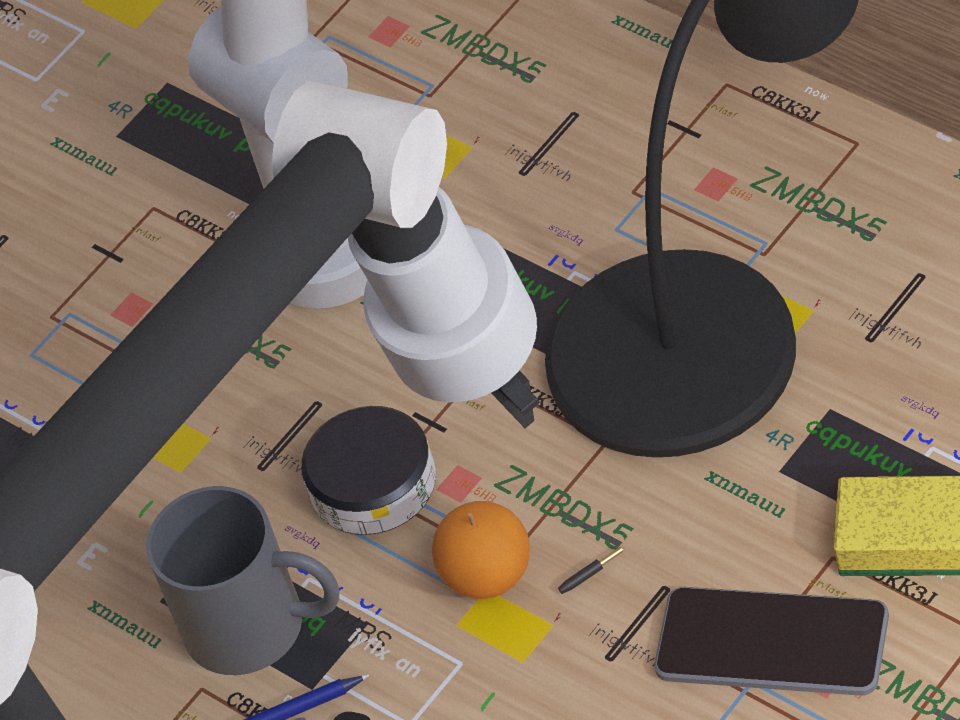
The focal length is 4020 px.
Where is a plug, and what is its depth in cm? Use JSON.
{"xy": [587, 572], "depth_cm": 257.7}
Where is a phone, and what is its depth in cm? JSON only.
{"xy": [772, 640], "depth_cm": 251.9}
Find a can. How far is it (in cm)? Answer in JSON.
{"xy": [368, 470], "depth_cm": 262.2}
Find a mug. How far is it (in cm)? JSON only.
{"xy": [231, 580], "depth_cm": 251.0}
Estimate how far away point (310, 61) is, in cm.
259.3
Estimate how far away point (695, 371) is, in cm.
264.6
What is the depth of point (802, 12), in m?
2.620
